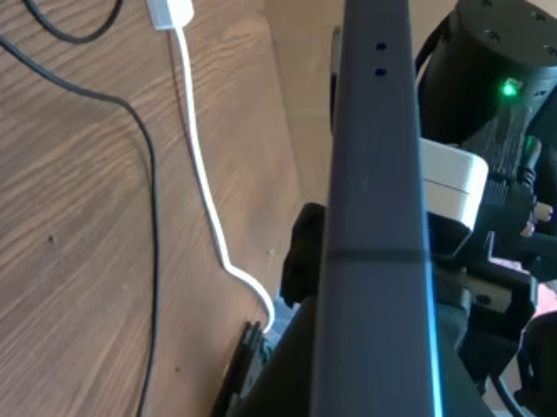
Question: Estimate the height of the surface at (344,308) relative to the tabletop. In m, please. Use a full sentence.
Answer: The surface at (344,308) is 0.259m above the tabletop.

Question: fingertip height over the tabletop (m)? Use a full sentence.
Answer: The fingertips are 0.252m off the tabletop.

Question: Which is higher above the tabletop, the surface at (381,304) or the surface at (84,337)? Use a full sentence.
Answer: The one that's higher is the surface at (381,304).

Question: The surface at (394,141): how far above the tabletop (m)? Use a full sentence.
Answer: The surface at (394,141) is 0.265m above the tabletop.

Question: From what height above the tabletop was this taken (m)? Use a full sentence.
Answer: The camera is 0.271m above the tabletop.

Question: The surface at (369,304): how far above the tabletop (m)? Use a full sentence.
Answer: The surface at (369,304) is 0.262m above the tabletop.

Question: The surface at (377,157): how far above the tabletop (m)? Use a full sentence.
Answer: Relative to the tabletop, the height of the surface at (377,157) is 0.263m.

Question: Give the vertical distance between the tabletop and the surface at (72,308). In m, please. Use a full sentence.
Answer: Relative to the tabletop, the height of the surface at (72,308) is 0.000m.

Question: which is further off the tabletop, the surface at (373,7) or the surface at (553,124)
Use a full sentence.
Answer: Of the surface at (373,7) and the surface at (553,124), the surface at (553,124) is higher.

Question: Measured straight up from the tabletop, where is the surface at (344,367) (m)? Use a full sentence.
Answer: Relative to the tabletop, the height of the surface at (344,367) is 0.259m.

